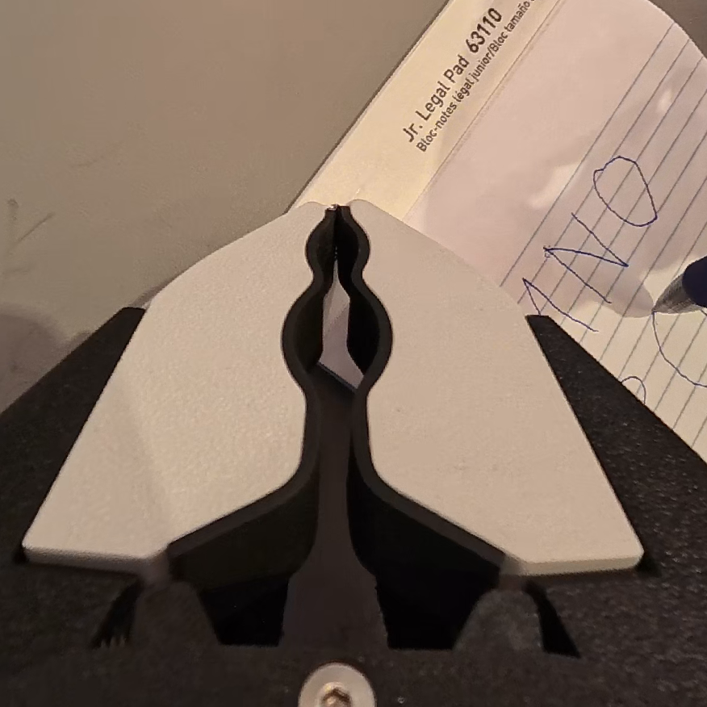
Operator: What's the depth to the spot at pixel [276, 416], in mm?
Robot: 81 millimeters
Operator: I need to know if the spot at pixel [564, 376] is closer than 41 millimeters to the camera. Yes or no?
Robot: No
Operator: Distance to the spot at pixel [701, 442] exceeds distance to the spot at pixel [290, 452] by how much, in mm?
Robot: 94 millimeters
